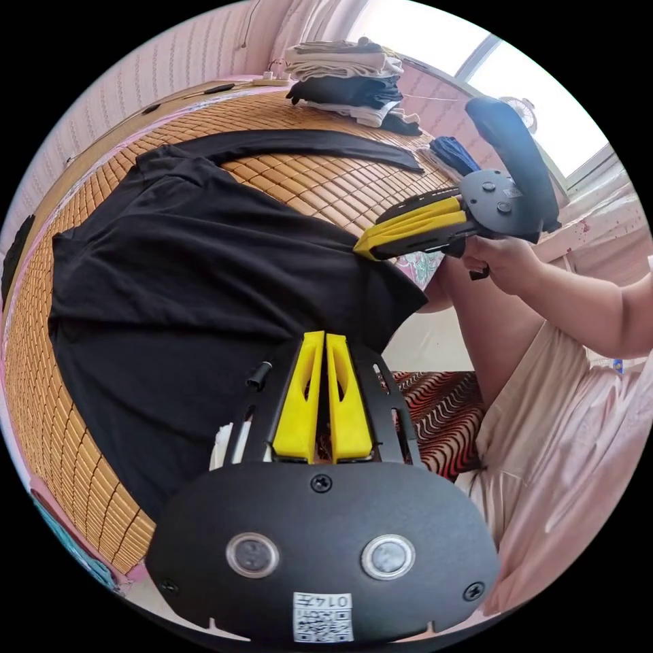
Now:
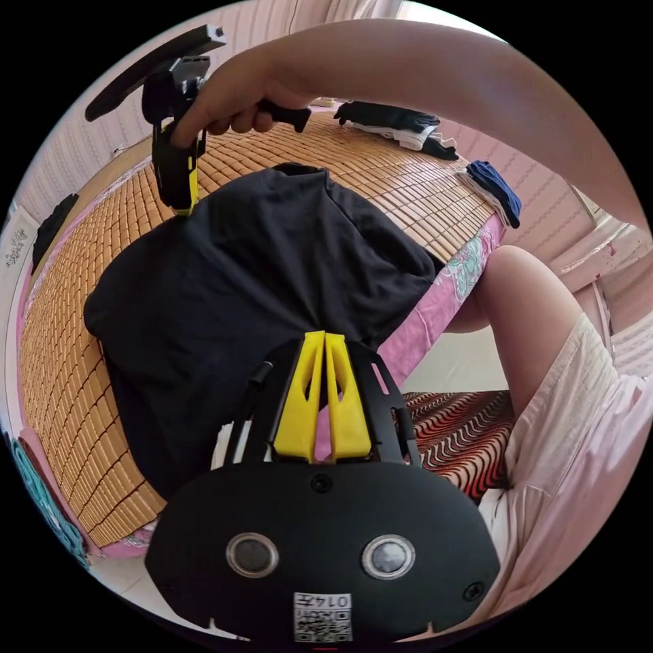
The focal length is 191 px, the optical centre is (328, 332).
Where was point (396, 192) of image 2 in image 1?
[349, 177]
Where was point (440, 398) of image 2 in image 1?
[409, 379]
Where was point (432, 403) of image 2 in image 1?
[402, 384]
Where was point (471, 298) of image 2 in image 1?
[433, 282]
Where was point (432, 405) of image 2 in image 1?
[403, 387]
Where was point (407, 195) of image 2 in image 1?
[362, 178]
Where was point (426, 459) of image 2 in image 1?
hidden
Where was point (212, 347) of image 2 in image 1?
[171, 378]
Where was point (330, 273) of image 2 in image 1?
[277, 281]
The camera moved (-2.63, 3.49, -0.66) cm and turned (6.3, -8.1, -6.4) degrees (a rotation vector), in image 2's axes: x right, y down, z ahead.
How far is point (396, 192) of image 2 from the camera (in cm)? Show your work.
Same point in image 1: (349, 177)
Lens distortion: too large to triangulate
Depth: about 33.2 cm
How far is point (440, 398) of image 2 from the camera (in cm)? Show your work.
Same point in image 1: (409, 379)
Lens distortion: too large to triangulate
Depth: about 50.3 cm
